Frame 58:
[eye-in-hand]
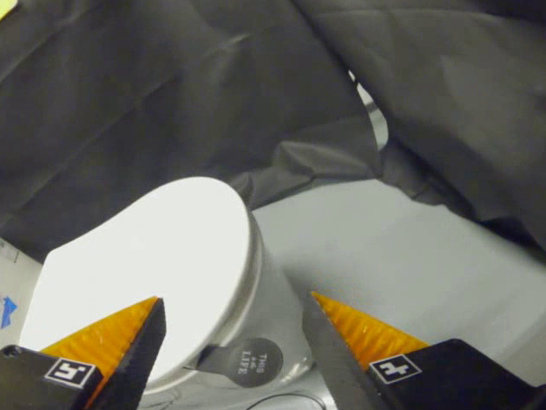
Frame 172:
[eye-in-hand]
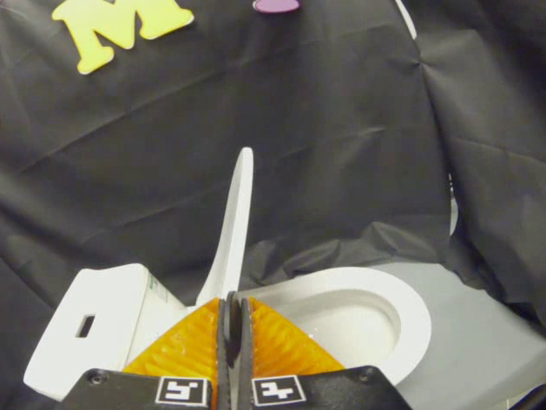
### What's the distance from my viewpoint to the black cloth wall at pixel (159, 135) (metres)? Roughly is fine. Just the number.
0.83

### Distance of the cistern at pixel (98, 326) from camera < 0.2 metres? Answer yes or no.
no

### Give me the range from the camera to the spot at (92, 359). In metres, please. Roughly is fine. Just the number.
0.30

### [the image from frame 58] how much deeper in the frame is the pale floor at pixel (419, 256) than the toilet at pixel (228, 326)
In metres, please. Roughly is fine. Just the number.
0.44

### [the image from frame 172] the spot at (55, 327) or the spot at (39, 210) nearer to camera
spot at (55, 327)

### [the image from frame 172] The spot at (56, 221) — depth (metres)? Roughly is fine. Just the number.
0.89

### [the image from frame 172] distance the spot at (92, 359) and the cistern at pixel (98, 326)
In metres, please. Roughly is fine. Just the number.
0.09

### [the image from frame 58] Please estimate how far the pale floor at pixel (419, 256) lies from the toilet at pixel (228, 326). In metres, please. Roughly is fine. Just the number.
0.63

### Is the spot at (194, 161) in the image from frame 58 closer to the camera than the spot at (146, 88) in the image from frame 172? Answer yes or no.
no

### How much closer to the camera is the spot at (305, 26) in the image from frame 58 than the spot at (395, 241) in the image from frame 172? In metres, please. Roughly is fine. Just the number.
0.51

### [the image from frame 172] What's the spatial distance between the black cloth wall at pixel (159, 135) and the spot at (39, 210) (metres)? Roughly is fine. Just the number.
0.64

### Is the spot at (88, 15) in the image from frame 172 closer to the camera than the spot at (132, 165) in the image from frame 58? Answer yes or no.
yes

